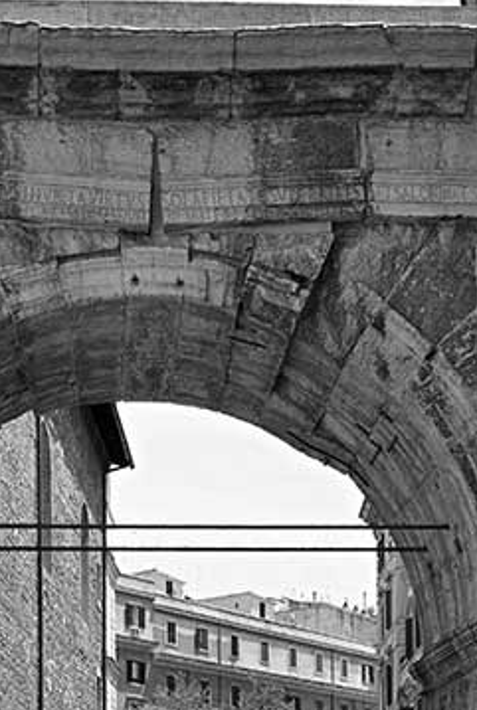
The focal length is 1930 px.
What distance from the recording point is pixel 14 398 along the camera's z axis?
13.6m

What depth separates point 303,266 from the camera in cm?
1218

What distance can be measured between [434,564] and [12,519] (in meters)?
10.0

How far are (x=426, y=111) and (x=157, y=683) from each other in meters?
53.2

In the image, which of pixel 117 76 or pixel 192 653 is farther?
pixel 192 653

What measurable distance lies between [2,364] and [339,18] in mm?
3126

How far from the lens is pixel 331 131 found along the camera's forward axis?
12.3 meters

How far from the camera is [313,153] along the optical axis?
1230 cm

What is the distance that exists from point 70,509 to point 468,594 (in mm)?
14910

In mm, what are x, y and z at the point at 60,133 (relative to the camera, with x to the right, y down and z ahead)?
(-1121, -1391, 12162)

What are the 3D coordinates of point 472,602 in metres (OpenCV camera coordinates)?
(1.47, 1.56, 12.14)

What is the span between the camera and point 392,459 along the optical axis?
42.9 feet

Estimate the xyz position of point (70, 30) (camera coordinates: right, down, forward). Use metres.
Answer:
(-1.02, -1.97, 11.79)

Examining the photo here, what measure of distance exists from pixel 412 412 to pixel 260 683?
56.3 metres

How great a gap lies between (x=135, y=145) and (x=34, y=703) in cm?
1273

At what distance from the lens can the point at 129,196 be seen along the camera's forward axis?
40.0ft

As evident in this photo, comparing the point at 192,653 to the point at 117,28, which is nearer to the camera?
the point at 117,28

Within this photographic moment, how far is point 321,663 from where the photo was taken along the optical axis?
74.7m

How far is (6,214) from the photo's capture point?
1206 cm

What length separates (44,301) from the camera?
12054 mm
